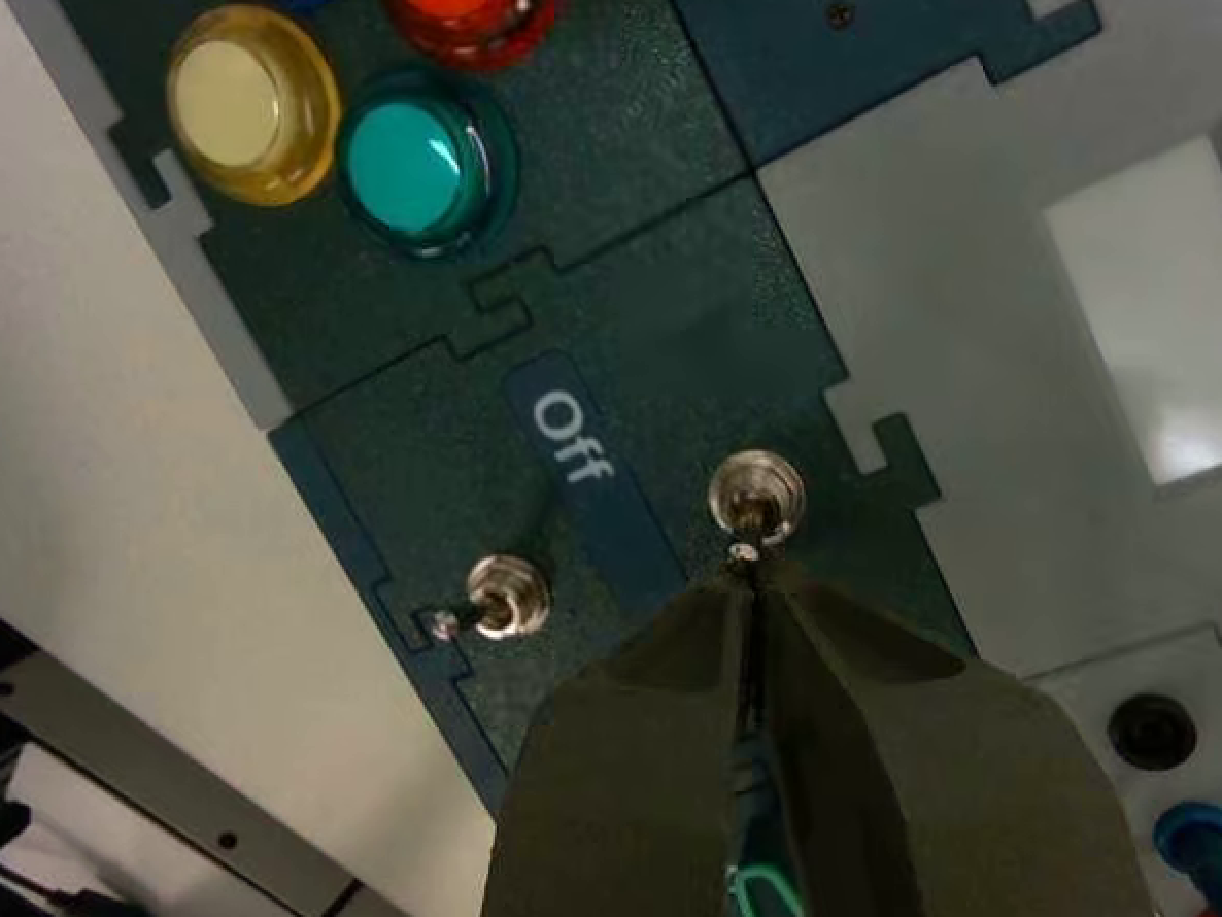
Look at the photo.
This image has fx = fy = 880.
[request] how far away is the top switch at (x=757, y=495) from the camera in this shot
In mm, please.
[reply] 154 millimeters
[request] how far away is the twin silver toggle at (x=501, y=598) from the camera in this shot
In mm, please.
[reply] 167 millimeters
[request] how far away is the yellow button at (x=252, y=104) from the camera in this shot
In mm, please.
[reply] 146 millimeters
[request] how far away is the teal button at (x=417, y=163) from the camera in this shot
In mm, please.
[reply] 143 millimeters
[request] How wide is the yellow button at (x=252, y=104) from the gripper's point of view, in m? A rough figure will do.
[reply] 0.03 meters
